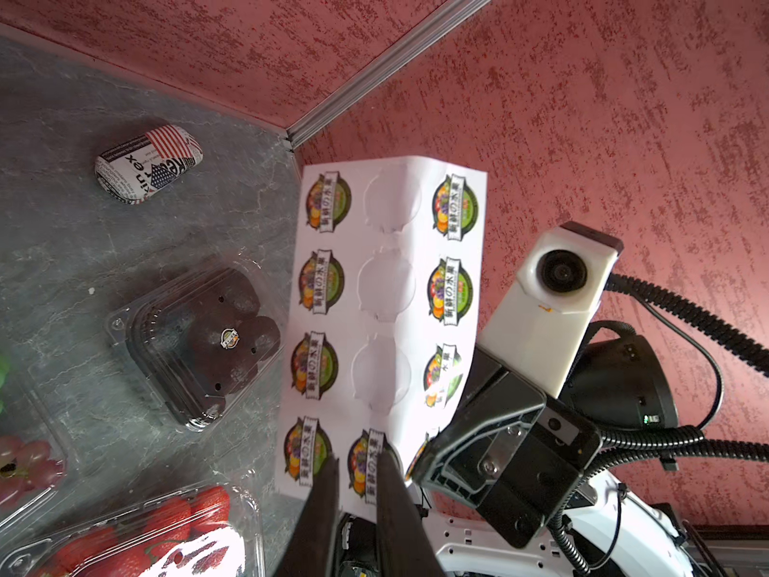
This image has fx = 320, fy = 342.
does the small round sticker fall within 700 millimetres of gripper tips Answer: yes
